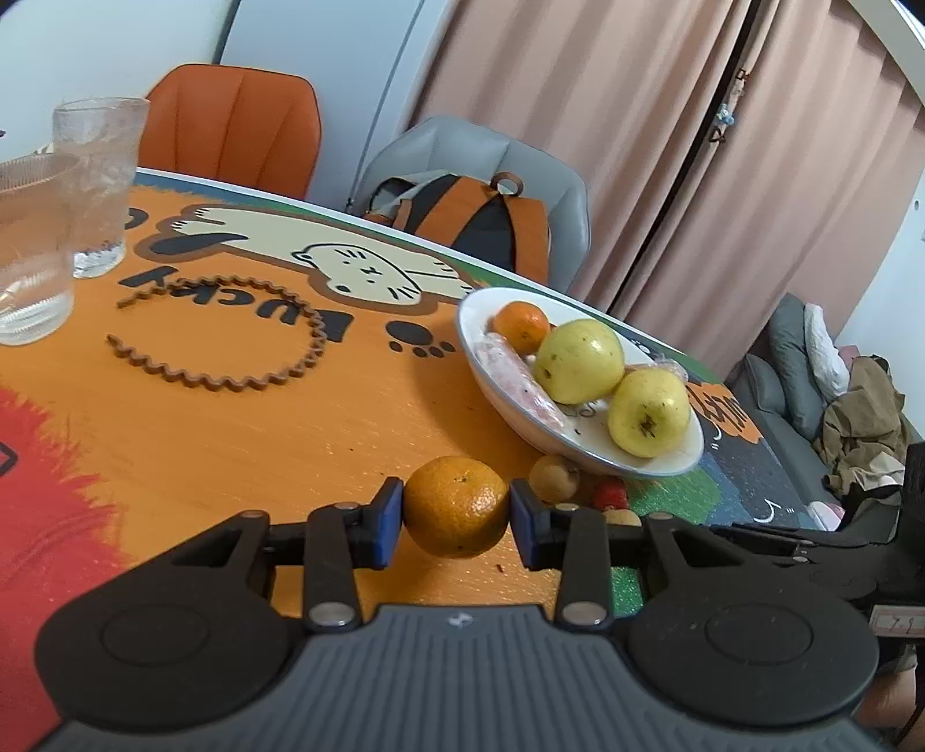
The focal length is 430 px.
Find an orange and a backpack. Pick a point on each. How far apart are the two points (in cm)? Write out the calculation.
Orange: pixel (454, 512), depth ~ 12.9 cm
Backpack: pixel (496, 225), depth ~ 74.1 cm
Gap in the image plane ~ 33.4 cm
Depth gap = 74.1 - 12.9 = 61.2 cm
Total distance = sqrt(gap in the image plane**2 + depth gap**2) = sqrt(33.4**2 + 61.2**2) = 69.7 cm
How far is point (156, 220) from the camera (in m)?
0.318
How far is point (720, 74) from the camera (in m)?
1.045
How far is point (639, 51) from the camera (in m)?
1.083
